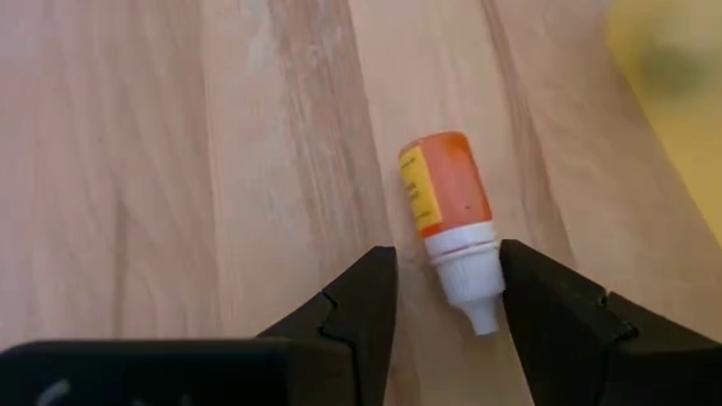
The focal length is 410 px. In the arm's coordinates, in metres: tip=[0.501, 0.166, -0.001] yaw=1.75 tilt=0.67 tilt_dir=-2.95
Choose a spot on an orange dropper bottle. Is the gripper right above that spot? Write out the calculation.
Orange dropper bottle: pixel (445, 196)
Where the gripper would land: (449, 255)
Gap right in the picture ≈ -0.002 m
Gap up in the picture ≈ 0.011 m
Picture right, in the arm's axes = (cos(yaw), sin(yaw)) = (cos(1.75), sin(1.75)) = (-0.178, 0.984)
Picture up, in the arm's axes = (-sin(yaw), cos(yaw)) = (-0.984, -0.178)
Move = gap right * picture right + gap up * picture up = -0.002 * (-0.178, 0.984) + 0.011 * (-0.984, -0.178) = (-0.010, -0.004) m
Target = tip + move = (0.501, 0.166) + (-0.010, -0.004) = (0.491, 0.162) m
Distance to move = sqrt((-0.010)^2 + (-0.004)^2) = 0.011 m
Lined up (within 0.02 m)? 0.011 < 0.02, so yes
